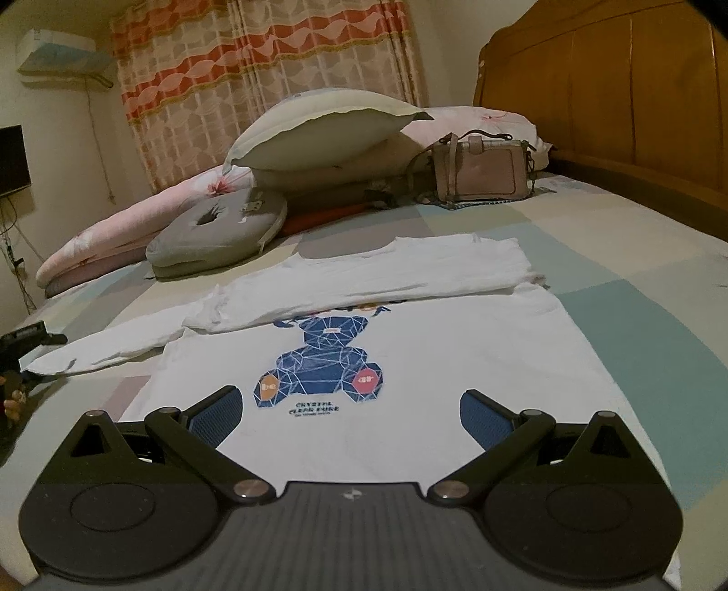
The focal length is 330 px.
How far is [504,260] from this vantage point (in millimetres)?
364

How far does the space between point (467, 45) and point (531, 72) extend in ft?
4.970

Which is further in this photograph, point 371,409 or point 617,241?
point 617,241

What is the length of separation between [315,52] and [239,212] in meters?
2.034

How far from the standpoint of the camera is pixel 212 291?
1.726 feet

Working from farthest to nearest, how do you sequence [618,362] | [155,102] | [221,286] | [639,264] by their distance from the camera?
[155,102] > [221,286] > [639,264] > [618,362]

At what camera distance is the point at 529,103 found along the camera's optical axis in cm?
88.9

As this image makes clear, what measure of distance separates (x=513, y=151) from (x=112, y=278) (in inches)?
44.11

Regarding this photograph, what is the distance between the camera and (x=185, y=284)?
1.952 feet

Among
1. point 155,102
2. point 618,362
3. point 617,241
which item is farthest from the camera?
point 155,102

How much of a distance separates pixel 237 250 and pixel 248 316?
27.5 centimetres

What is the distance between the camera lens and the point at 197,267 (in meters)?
0.621

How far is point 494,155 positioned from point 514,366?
1.835ft

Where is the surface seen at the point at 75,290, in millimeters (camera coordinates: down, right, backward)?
(-78, -990, -912)

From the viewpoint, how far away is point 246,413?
245 mm

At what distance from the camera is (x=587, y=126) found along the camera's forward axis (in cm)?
62.2

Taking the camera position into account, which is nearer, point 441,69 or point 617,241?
point 617,241

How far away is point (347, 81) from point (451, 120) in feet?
5.568

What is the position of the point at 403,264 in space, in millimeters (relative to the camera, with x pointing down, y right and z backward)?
(-59, 62, -410)

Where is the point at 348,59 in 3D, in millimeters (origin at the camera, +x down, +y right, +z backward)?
(-1798, -29, -1919)

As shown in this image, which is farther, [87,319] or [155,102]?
[155,102]

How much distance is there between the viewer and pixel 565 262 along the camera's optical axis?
1.139 ft

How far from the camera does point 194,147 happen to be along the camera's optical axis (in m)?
2.165
